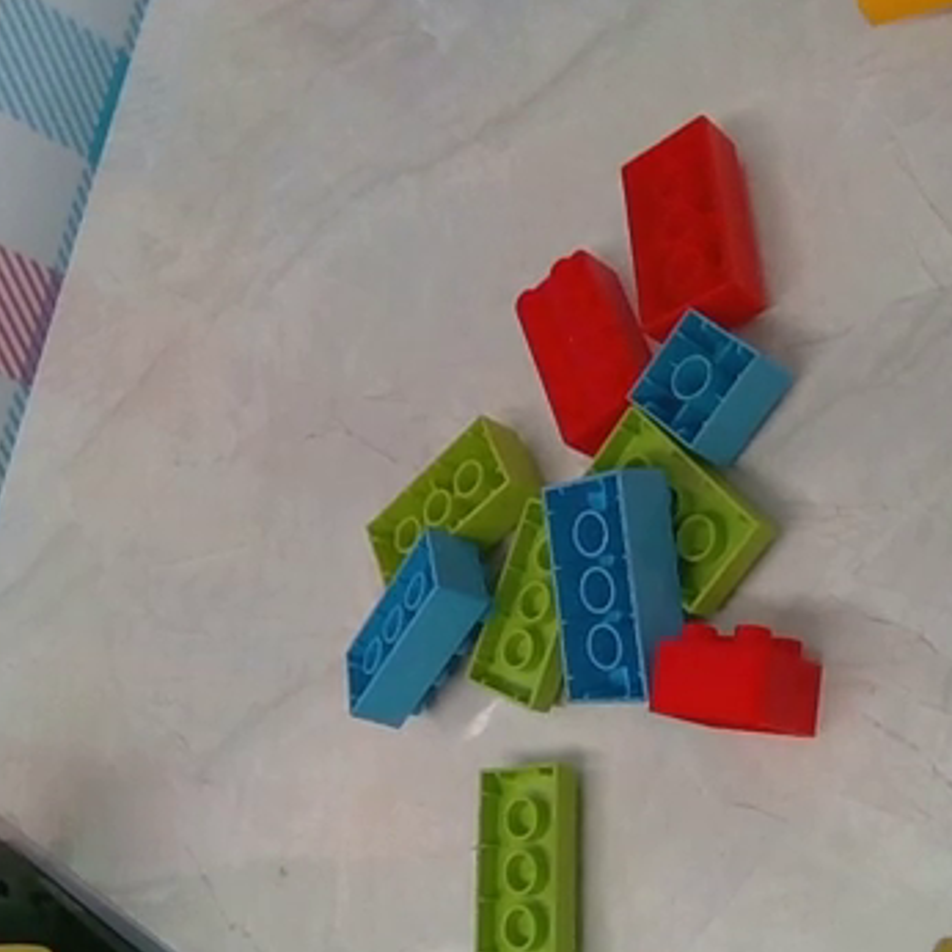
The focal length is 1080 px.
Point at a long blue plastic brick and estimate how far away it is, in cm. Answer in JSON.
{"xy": [614, 565], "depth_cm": 30.3}
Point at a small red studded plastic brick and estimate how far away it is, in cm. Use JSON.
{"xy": [694, 254], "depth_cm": 32.0}
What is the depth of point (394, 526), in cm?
39.5
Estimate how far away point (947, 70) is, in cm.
29.8
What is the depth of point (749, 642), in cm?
26.8
